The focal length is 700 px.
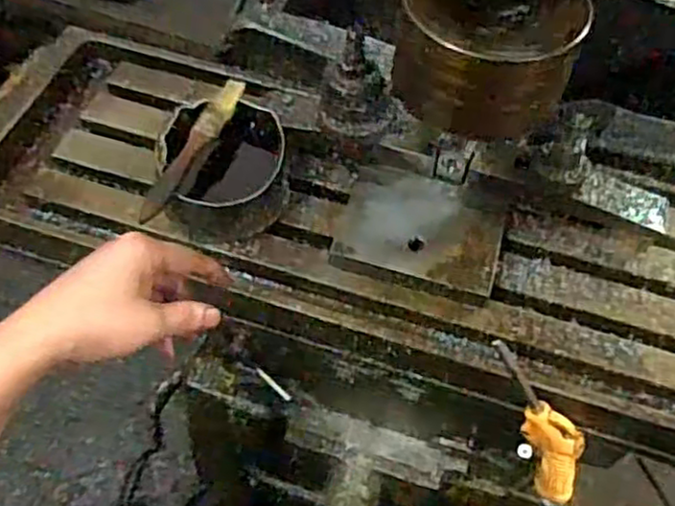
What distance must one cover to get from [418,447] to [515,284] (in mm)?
189

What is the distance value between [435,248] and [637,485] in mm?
1002

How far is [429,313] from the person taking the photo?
54.2 centimetres

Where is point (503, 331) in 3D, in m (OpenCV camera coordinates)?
(0.128, 0.060, 0.540)

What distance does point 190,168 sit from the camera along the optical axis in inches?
21.38

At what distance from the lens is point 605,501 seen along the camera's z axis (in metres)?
1.31

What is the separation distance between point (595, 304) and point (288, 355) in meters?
0.26

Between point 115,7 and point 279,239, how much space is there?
105.0 cm

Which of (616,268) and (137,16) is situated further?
(137,16)

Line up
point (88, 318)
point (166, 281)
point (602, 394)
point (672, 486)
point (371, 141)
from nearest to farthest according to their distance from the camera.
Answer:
point (88, 318) < point (166, 281) < point (602, 394) < point (371, 141) < point (672, 486)

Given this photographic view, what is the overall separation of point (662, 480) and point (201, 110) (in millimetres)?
1168

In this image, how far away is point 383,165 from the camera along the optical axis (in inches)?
23.40

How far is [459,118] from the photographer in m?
0.57

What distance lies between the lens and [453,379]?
0.56m

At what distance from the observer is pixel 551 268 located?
573 mm

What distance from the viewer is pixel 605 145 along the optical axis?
2.095ft

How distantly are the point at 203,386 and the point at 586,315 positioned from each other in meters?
0.41

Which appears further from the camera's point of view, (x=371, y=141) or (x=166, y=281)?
(x=371, y=141)

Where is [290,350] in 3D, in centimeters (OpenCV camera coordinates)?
(-4.2, 8.5, 61.6)

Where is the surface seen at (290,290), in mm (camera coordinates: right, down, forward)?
(-37, 30, 549)

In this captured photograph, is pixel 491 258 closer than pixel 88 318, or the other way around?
pixel 88 318

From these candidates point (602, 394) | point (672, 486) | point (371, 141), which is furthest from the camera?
point (672, 486)

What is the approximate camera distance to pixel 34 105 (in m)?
0.66
